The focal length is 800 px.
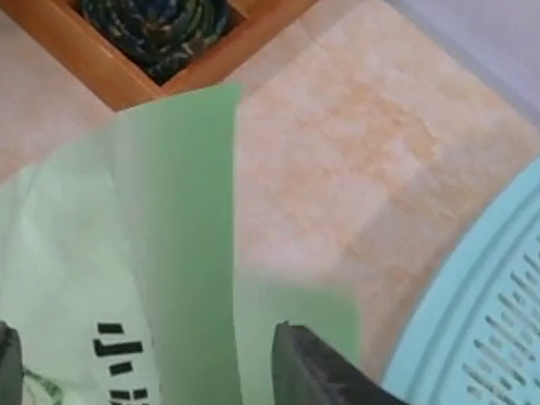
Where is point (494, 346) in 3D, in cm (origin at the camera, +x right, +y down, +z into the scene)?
(10.1, 6.6, 37.7)

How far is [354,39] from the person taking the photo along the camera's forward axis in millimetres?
593

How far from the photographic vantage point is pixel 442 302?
39.4 cm

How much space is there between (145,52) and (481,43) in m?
0.28

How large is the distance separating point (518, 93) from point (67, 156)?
18.87 inches

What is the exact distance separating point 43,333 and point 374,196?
0.35 metres

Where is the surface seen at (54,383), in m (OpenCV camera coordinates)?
(-0.060, 0.050, 0.214)

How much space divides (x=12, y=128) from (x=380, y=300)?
0.25 meters

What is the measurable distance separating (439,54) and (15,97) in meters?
0.31

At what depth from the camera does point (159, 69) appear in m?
0.47

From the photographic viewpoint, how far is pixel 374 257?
0.52 metres

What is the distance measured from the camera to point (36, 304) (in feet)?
0.71

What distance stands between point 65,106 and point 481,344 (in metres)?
0.28

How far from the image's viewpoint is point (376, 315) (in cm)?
49.6

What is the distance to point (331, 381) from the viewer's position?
11.2 cm

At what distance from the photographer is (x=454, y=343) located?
375 mm

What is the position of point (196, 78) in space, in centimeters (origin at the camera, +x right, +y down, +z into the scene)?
(-4.6, -7.5, 48.8)

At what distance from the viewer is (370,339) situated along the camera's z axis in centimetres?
48.9
